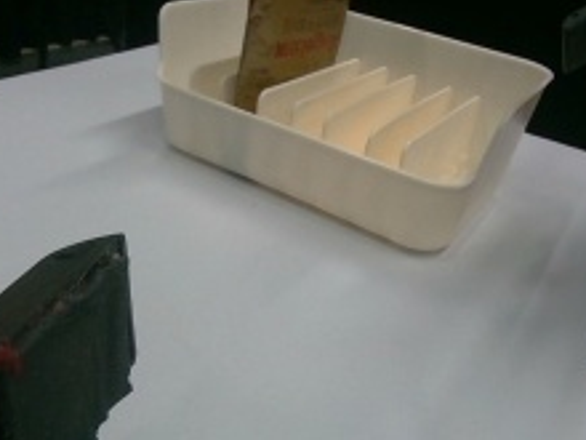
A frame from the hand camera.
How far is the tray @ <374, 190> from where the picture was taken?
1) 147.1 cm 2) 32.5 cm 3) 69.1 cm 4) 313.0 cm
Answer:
2
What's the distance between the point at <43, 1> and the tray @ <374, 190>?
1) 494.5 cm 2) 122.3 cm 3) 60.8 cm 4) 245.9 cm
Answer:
4
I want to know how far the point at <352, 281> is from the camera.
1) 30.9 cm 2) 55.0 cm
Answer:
1
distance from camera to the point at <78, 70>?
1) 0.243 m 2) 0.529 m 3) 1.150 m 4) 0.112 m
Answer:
2
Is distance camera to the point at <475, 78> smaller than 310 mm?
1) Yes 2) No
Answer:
2
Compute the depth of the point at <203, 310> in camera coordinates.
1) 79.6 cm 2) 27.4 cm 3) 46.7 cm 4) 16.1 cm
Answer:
2
